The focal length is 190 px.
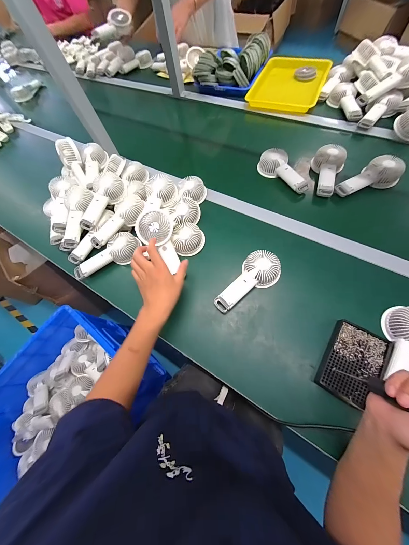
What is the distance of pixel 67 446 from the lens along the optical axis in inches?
8.36

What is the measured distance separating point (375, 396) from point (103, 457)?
0.362 metres

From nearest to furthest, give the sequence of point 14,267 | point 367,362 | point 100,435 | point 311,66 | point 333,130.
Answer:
point 100,435, point 367,362, point 333,130, point 311,66, point 14,267

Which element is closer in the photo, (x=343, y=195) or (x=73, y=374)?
(x=343, y=195)

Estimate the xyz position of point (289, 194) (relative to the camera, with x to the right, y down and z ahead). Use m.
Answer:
(0.254, -0.234, 0.571)

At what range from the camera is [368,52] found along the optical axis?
0.611m

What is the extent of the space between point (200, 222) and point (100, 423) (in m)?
0.480

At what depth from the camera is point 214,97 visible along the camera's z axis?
0.790 metres

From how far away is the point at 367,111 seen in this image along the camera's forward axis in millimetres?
598

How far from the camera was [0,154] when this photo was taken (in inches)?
33.95

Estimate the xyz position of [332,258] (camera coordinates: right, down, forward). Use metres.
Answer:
(0.306, -0.035, 0.460)

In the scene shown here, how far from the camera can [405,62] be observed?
55.1cm

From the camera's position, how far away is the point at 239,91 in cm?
74.6

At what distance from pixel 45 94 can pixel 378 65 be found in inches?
59.77

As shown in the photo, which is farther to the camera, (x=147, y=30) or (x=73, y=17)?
(x=73, y=17)

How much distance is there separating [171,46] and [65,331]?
3.657 ft

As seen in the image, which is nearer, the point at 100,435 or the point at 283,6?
the point at 100,435

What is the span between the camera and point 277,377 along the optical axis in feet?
1.278

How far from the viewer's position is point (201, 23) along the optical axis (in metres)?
0.839

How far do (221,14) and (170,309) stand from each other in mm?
1297

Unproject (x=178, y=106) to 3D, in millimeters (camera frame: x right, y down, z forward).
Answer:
(-121, -761, 875)

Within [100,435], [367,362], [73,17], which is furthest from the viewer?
[73,17]

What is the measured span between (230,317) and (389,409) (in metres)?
0.276
